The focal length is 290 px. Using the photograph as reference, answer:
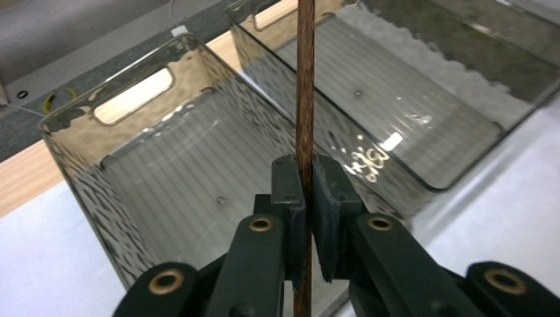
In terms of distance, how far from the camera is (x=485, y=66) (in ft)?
0.839

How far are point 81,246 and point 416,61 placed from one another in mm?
391

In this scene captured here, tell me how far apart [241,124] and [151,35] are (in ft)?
4.838

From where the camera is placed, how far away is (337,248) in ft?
0.247

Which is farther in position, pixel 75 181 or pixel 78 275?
pixel 78 275

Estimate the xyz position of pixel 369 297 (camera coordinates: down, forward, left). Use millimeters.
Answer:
(32, 64, -20)

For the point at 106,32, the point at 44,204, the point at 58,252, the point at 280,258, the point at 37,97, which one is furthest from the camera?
the point at 106,32

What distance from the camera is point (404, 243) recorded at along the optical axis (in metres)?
0.061

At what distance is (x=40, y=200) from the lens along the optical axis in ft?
0.964

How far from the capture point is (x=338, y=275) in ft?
0.254

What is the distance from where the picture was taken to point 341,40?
35.6cm

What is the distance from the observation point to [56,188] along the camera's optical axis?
299 millimetres

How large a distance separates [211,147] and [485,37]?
269mm

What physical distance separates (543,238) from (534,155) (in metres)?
0.080

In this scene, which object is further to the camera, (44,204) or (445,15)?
(44,204)

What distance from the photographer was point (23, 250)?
270 mm

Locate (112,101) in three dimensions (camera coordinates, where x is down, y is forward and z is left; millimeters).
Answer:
(-56, 278, 162)

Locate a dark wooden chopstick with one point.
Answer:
[304, 79]
